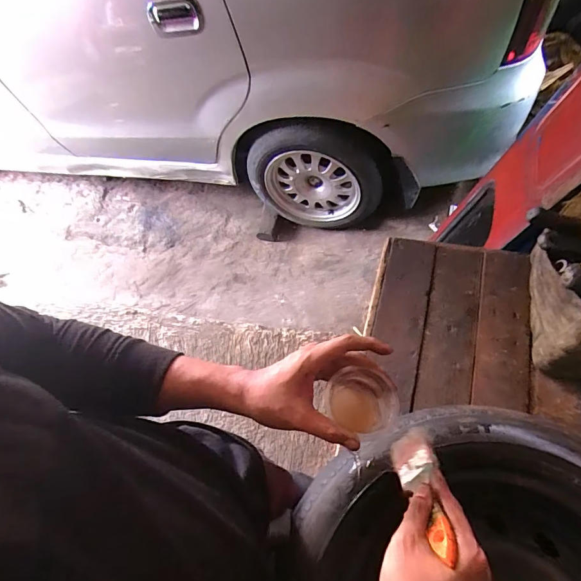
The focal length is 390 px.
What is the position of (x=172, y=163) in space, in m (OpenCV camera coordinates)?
(-0.505, -0.545, 1.707)

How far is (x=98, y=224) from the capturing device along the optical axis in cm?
194.1

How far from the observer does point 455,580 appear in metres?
0.29

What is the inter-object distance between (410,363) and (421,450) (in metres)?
0.30

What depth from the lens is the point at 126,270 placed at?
6.054ft

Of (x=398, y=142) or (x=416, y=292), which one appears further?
(x=398, y=142)

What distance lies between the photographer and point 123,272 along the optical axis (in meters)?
1.86

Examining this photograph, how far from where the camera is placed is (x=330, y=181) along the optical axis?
154.9cm

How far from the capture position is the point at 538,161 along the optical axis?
891 millimetres

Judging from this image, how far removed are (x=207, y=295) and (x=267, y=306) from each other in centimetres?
28.8

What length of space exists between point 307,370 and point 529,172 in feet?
2.83

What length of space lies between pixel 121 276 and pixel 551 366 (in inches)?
69.05

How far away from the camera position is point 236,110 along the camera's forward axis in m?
1.36

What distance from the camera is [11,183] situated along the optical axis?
2152mm

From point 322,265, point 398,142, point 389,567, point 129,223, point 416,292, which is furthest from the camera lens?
point 129,223

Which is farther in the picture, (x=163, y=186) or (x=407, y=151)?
(x=163, y=186)

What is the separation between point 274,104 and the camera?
1.31m

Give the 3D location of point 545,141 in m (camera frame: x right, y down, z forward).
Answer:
(0.589, -0.343, 0.875)

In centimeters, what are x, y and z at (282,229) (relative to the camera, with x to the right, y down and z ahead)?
(-3.4, -28.1, 179.8)

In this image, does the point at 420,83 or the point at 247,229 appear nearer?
the point at 420,83

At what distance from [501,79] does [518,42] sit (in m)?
0.09

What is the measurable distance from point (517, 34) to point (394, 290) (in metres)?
0.81

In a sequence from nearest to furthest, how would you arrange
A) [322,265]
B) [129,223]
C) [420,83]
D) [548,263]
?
1. [548,263]
2. [420,83]
3. [322,265]
4. [129,223]
